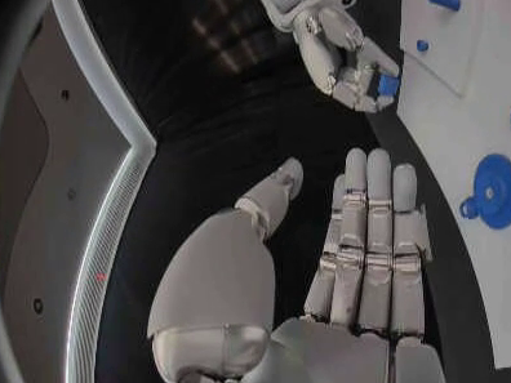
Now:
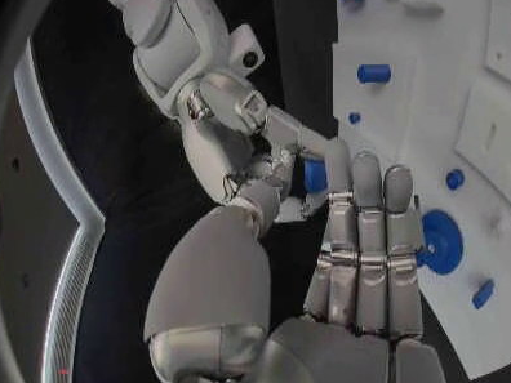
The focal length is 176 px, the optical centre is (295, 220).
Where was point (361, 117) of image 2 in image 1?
[429, 46]
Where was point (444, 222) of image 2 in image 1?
[504, 167]
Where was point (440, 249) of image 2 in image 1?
[498, 197]
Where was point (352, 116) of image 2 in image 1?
[420, 44]
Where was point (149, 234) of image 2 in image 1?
[199, 157]
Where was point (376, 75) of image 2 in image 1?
[444, 0]
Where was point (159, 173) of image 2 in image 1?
[213, 103]
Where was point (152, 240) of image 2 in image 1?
[203, 163]
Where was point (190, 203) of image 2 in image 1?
[242, 132]
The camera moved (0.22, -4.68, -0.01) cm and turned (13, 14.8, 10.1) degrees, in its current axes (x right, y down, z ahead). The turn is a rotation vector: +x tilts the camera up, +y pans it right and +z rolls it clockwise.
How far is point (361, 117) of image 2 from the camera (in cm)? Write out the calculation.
In image 1: (429, 46)
Lens distortion: too large to triangulate
Estimated depth ≈ 22.4 cm
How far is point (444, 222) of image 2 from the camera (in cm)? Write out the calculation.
In image 1: (504, 167)
Lens distortion: too large to triangulate
Estimated depth ≈ 14.1 cm
